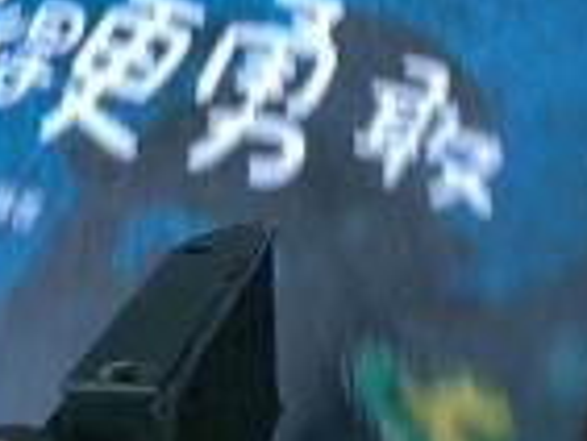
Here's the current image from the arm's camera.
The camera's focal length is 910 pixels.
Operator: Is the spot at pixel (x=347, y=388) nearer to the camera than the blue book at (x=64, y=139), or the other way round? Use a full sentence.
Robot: Checking the blue book at (x=64, y=139) against the spot at pixel (x=347, y=388), the one with less depth is the spot at pixel (x=347, y=388).
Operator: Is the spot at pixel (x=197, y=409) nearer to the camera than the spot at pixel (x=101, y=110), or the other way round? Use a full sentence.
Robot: Checking the spot at pixel (x=101, y=110) against the spot at pixel (x=197, y=409), the one with less depth is the spot at pixel (x=197, y=409).
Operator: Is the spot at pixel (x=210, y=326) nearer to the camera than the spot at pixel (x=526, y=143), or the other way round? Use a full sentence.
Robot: Checking the spot at pixel (x=526, y=143) against the spot at pixel (x=210, y=326), the one with less depth is the spot at pixel (x=210, y=326).
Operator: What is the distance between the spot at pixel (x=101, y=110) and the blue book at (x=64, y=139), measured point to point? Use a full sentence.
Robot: The distance separating the spot at pixel (x=101, y=110) and the blue book at (x=64, y=139) is roughly 0.3 inches.
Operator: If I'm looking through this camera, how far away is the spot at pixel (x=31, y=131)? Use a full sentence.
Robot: The scene depth at the spot at pixel (x=31, y=131) is 5.7 inches.
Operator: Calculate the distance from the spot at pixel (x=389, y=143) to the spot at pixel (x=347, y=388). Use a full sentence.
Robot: The spot at pixel (x=389, y=143) and the spot at pixel (x=347, y=388) are 1.4 inches apart.
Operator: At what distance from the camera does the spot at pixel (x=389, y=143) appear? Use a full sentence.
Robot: The distance between the camera and the spot at pixel (x=389, y=143) comes out to 5.1 inches.
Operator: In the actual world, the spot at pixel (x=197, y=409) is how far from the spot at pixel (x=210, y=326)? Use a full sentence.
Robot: The distance separating the spot at pixel (x=197, y=409) and the spot at pixel (x=210, y=326) is roughly 0.3 inches.
